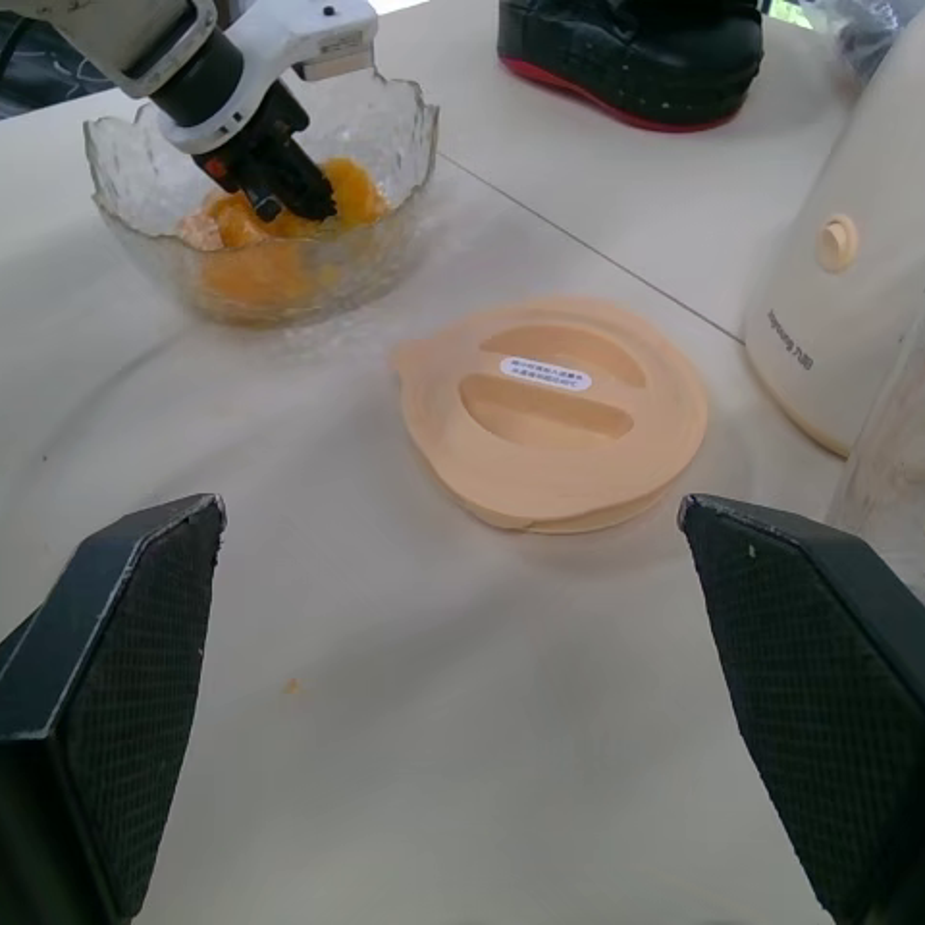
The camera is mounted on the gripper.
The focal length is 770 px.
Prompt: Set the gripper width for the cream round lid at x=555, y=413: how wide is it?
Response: 12.7 centimetres

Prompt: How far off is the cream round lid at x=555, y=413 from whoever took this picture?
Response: 32.5 centimetres

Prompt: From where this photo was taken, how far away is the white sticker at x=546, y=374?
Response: 32.8 centimetres

